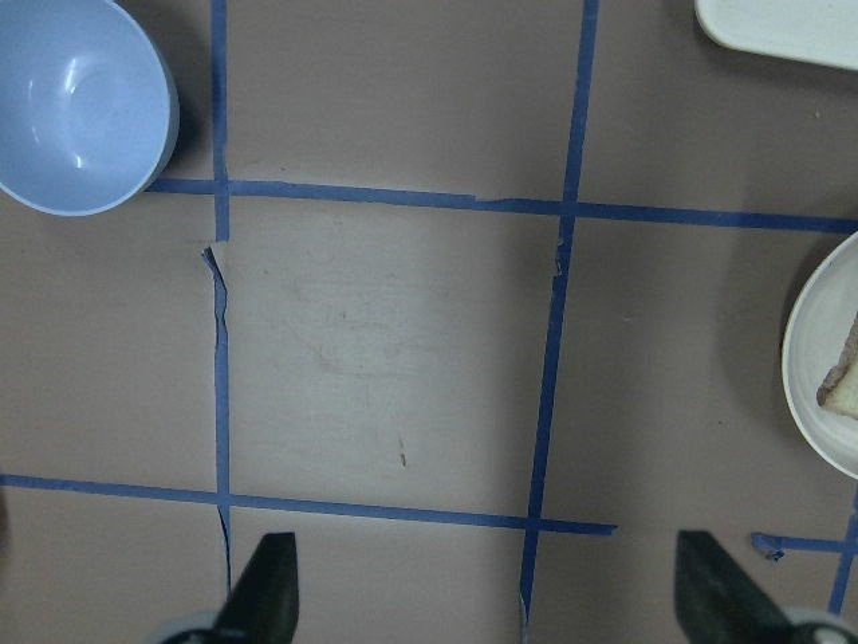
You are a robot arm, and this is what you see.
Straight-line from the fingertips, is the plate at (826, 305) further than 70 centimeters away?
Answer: no
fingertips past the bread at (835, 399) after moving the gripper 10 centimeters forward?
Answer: no
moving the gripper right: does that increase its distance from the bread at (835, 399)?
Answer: no
